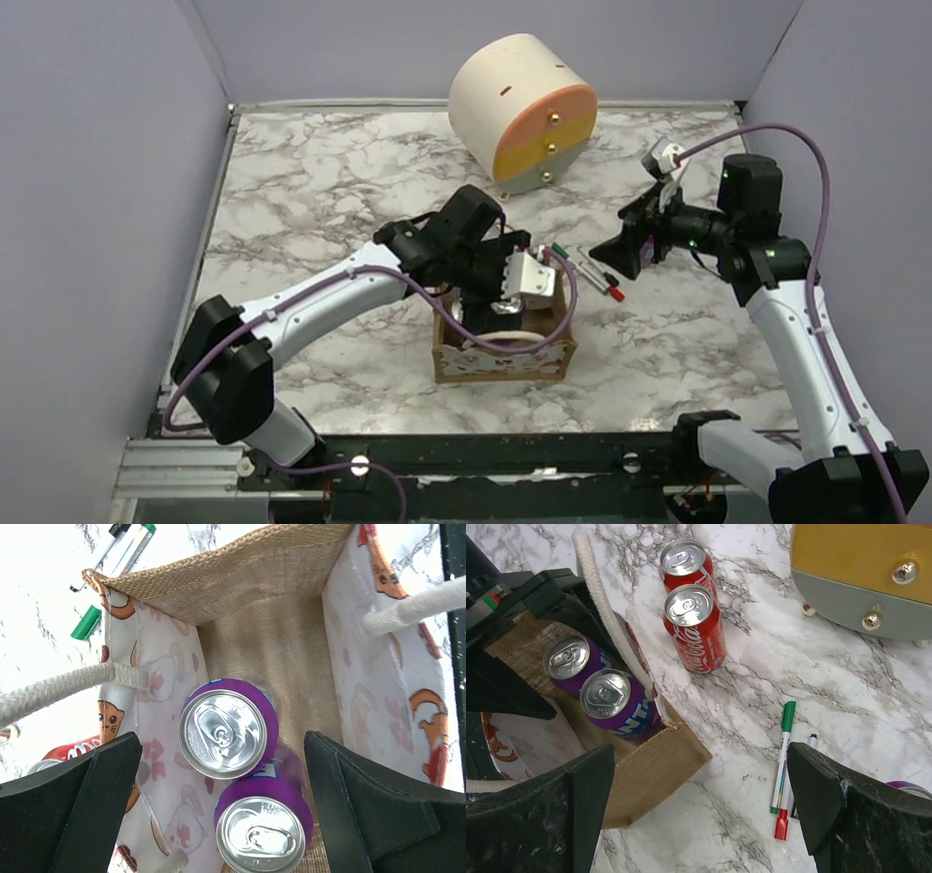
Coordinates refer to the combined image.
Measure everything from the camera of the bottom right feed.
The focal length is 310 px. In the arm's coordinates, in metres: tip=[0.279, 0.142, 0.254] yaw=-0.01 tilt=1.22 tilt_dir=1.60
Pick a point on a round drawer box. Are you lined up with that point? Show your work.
Round drawer box: at (875, 570)
Where the gripper would land if it went straight down: (729, 790)
Error right in the picture: about 0.162 m
Error up in the picture: about 0.201 m
Picture right, in the arm's axes = (cos(yaw), sin(yaw)) = (cos(-0.01), sin(-0.01)) = (1.000, -0.010)
Picture up, in the arm's axes = (-sin(yaw), cos(yaw)) = (0.010, 1.000)
Move = error right * picture right + error up * picture up = 0.162 * (1.000, -0.010) + 0.201 * (0.010, 1.000) = (0.164, 0.199) m
Target = tip + move = (0.279, 0.142) + (0.164, 0.199) = (0.443, 0.341) m
Length of the move = sqrt(0.164^2 + 0.199^2) = 0.258 m
Lined up (within 0.02 m)? 0.258 >= 0.02, so no
